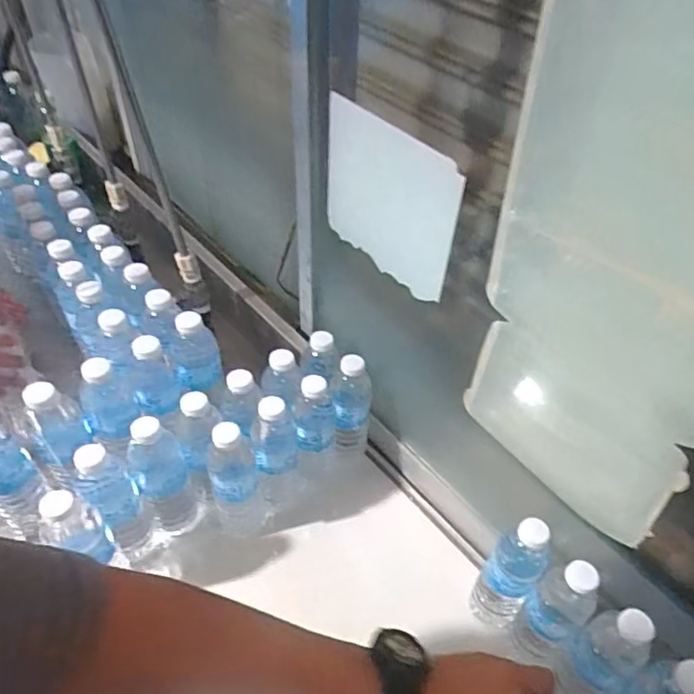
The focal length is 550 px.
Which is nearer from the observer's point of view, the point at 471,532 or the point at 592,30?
the point at 592,30

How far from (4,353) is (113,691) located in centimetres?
49.9

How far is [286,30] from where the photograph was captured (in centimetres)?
106.6

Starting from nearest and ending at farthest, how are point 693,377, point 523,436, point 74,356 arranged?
1. point 693,377
2. point 523,436
3. point 74,356

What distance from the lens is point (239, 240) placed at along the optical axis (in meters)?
1.86

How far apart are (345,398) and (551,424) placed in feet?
0.97

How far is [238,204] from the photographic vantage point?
5.632 ft

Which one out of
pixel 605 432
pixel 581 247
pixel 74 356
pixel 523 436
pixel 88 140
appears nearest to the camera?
pixel 581 247

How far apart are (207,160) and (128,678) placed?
4.935 feet

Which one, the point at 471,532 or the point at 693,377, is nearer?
the point at 693,377

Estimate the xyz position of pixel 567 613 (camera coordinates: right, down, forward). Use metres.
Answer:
(0.238, 0.288, 0.566)

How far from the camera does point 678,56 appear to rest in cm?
40.0

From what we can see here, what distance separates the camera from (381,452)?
835 millimetres

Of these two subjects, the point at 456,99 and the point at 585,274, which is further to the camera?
the point at 456,99

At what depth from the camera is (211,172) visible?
169.2 centimetres

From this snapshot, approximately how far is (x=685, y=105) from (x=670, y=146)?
0.03m

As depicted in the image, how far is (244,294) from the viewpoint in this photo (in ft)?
2.98

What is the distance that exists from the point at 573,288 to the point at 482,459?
0.35 meters

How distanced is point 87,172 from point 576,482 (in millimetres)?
1116

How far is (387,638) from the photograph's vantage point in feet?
1.43

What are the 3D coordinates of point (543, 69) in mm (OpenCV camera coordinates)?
(154, -216, 436)

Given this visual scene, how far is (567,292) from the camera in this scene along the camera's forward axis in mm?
473

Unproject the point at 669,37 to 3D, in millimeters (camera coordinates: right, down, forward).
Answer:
(233, -223, 399)
